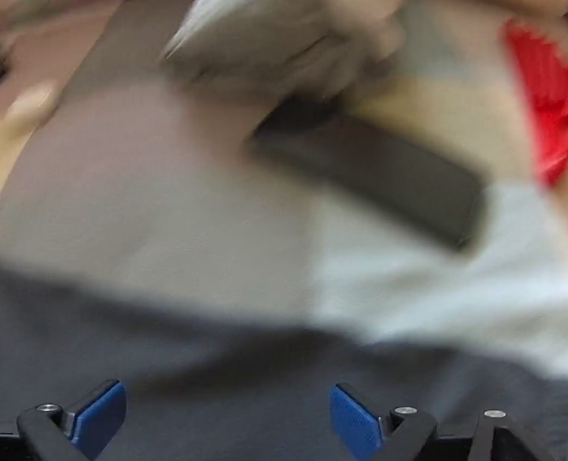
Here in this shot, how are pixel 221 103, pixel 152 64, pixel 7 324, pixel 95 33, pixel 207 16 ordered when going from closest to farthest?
1. pixel 7 324
2. pixel 207 16
3. pixel 221 103
4. pixel 152 64
5. pixel 95 33

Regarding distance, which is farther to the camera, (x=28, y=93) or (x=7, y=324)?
(x=28, y=93)

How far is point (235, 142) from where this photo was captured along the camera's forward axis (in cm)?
27.5

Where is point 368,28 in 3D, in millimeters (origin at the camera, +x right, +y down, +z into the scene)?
(68, -156, 282)

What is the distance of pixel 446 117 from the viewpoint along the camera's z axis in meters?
0.299

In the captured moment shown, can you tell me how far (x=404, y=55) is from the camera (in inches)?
13.92

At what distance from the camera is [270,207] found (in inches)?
9.52

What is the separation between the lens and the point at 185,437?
0.512 feet

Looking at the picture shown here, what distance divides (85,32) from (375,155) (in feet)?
1.283

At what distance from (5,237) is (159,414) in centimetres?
17.1

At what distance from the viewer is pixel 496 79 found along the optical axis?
34.4 centimetres

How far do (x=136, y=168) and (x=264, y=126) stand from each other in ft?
0.301

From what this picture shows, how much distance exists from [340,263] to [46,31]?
51.4 cm

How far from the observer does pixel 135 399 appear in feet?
0.543

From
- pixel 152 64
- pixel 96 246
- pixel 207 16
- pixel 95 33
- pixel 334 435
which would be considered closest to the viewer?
pixel 334 435

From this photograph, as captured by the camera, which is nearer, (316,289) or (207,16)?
(316,289)

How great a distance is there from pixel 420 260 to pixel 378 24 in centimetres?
19.3

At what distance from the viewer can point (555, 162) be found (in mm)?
252

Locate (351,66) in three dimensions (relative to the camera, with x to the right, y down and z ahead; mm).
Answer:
(53, -125, 289)

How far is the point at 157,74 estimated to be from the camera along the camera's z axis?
33.5 centimetres

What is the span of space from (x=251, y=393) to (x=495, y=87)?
347mm

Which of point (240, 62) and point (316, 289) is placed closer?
point (316, 289)

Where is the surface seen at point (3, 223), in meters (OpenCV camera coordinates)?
(-0.195, -0.012, 0.237)
